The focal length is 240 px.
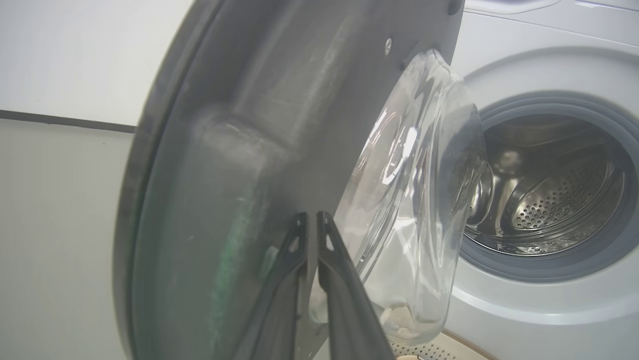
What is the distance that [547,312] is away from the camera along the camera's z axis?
0.451m

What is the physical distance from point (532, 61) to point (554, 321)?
465 mm

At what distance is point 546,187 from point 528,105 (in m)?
0.427

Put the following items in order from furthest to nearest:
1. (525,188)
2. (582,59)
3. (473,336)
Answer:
1. (525,188)
2. (473,336)
3. (582,59)

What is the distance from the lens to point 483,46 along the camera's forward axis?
38.3 centimetres

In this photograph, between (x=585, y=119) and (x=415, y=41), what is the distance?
1.336 feet

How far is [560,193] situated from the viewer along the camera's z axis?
25.73 inches

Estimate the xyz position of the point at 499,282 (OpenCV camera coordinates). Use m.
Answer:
(0.366, 0.180, 0.488)

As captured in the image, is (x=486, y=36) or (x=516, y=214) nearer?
(x=486, y=36)

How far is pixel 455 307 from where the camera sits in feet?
1.737

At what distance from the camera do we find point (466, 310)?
0.521 metres

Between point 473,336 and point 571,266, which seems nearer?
point 571,266

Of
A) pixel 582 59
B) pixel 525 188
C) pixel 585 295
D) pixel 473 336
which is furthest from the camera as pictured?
pixel 525 188

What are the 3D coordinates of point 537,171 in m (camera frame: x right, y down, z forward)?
(0.615, -0.064, 0.673)

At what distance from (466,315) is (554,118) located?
41.7 cm

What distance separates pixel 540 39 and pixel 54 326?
98.3 cm

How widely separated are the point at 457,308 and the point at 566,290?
196 millimetres

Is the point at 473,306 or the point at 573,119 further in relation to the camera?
the point at 473,306

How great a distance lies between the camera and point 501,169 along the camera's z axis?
72.0 cm

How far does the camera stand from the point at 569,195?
640 mm

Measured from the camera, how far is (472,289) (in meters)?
0.518

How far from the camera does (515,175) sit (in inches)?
27.69

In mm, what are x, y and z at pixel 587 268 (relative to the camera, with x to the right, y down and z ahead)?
(465, 130, 404)
